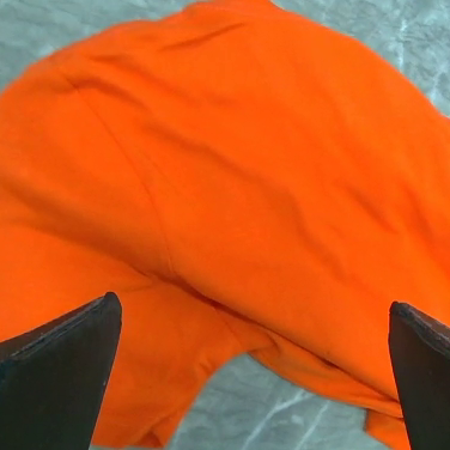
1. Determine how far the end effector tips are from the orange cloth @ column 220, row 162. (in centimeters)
About 15.8 centimeters from the orange cloth.
